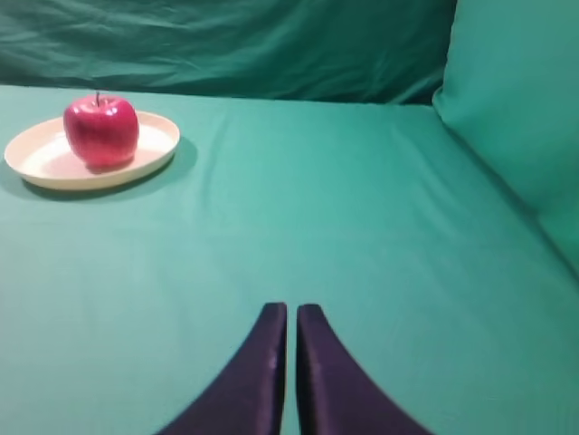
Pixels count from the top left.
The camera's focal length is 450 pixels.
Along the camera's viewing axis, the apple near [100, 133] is 46.3 centimeters out.
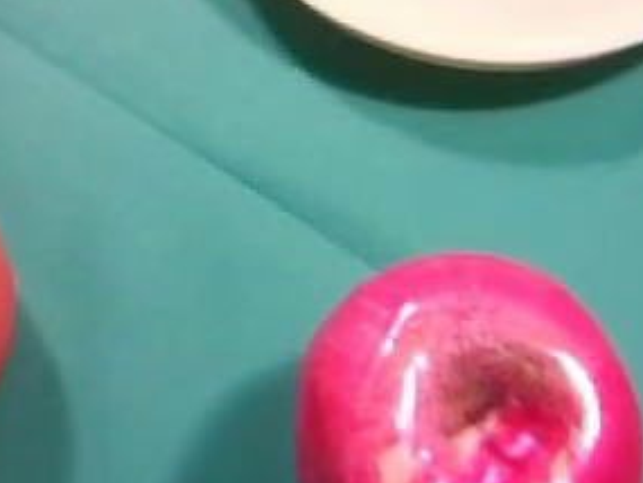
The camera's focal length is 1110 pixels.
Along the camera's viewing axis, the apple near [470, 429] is 22.0 centimeters out.
